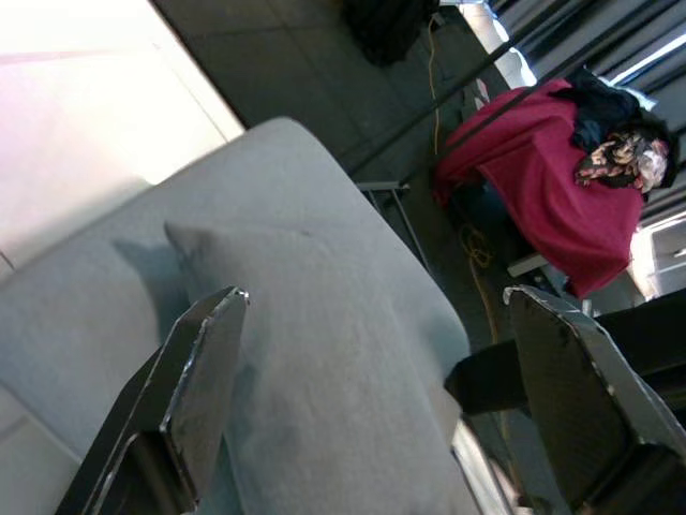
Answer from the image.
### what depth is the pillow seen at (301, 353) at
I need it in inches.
It's about 14.8 in away.

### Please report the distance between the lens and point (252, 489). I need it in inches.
Depth: 12.7 in.

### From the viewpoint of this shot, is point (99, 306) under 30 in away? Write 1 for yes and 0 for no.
1

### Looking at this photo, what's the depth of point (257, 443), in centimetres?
I'd say 32.9 cm.

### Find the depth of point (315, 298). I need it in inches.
It's about 16.4 in away.

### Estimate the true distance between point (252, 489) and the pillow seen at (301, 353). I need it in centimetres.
approx 10.9 cm

